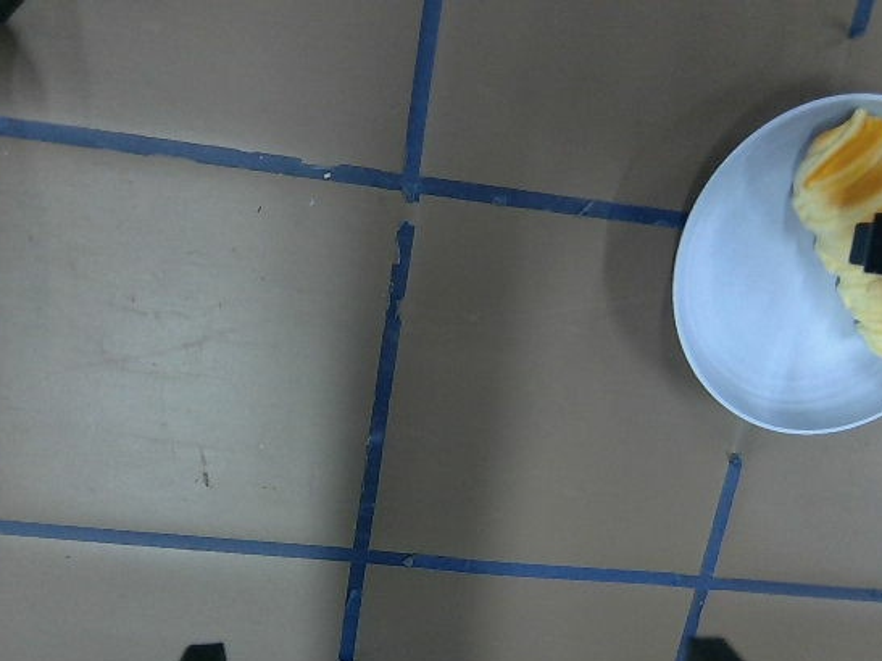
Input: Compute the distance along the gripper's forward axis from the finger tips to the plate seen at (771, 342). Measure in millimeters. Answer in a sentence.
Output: Projected onto the approach axis, the distance from the fingertips to the plate seen at (771, 342) comes to 316mm.
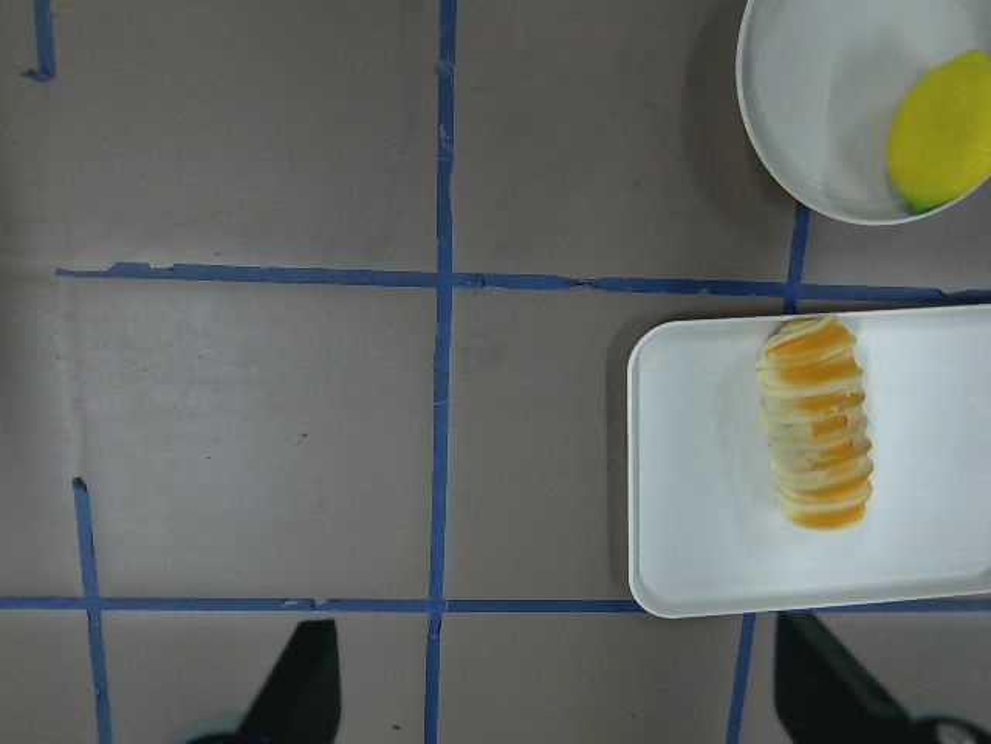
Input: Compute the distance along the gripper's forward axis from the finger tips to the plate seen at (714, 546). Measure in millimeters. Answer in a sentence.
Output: Projected onto the approach axis, the distance from the fingertips to the plate seen at (714, 546) comes to 363mm.
